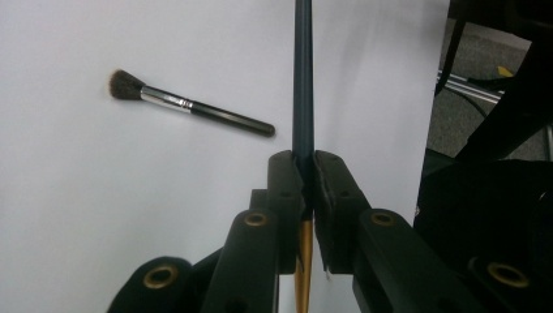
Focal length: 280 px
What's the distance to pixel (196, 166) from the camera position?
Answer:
23.1 centimeters.
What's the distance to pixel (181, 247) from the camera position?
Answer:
20.4 centimeters.
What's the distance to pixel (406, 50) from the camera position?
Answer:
31.2 centimeters.
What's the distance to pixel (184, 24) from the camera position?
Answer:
29.6 centimeters.
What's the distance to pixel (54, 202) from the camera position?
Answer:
20.7 centimeters.
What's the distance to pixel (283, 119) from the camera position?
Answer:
25.9 centimeters.
